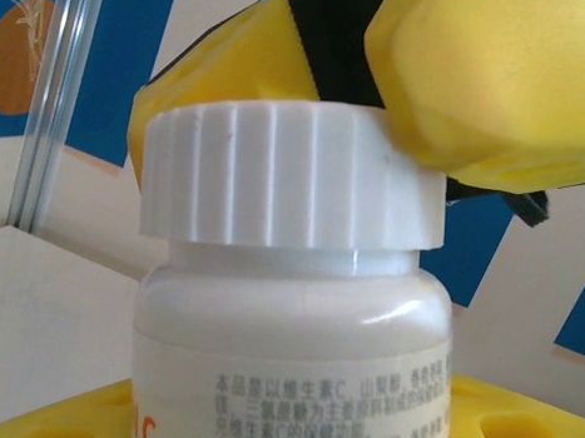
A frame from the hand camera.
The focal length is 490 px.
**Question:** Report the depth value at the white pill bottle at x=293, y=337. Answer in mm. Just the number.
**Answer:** 50

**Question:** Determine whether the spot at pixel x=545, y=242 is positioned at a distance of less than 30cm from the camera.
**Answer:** No

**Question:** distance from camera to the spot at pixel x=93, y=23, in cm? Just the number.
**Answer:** 67.0

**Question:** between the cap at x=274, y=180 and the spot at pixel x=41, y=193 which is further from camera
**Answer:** spot at pixel x=41, y=193

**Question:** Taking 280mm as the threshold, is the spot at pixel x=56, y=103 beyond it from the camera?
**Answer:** Yes

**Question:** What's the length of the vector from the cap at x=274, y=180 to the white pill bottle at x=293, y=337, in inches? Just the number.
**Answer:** 0.7

